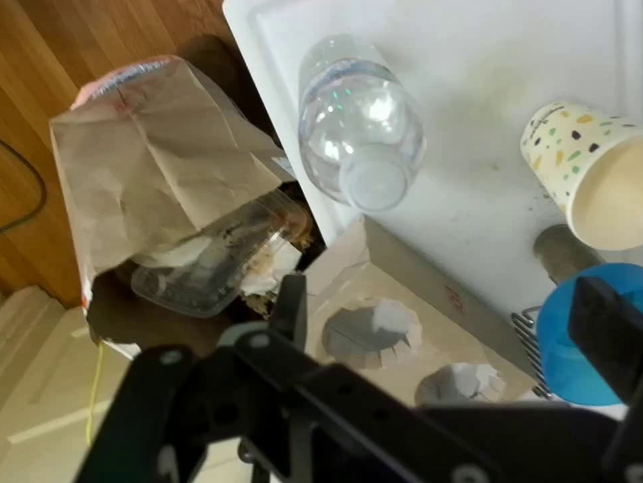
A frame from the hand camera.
For this image, determine the depth of the surface at [135, 46].
A: 123 centimeters
B: 52 centimeters
C: 80 centimeters
D: 34 centimeters
Answer: A: 123 centimeters
Which is closer to where the photo was taken from, the surface at [430, 151] or the surface at [79, 31]?
A: the surface at [430, 151]
B: the surface at [79, 31]
Answer: A: the surface at [430, 151]
i need the depth for the surface at [577, 328]
A: 52 centimeters
B: 8 centimeters
C: 15 centimeters
D: 28 centimeters
Answer: C: 15 centimeters
What's the range from the camera to the surface at [443, 319]?
A: 23 centimeters
B: 39 centimeters
Answer: B: 39 centimeters
Of the surface at [385, 39] and the surface at [142, 366], which has the smaller depth?
A: the surface at [385, 39]
B: the surface at [142, 366]
Answer: B: the surface at [142, 366]
How far do you reckon the surface at [79, 31] is from the surface at [142, 366]?
A: 66 centimeters
B: 16 centimeters
C: 134 centimeters
D: 32 centimeters
Answer: C: 134 centimeters
Work out how far the surface at [443, 319] is from the surface at [135, 46].
A: 114 centimeters
B: 65 centimeters
Answer: A: 114 centimeters
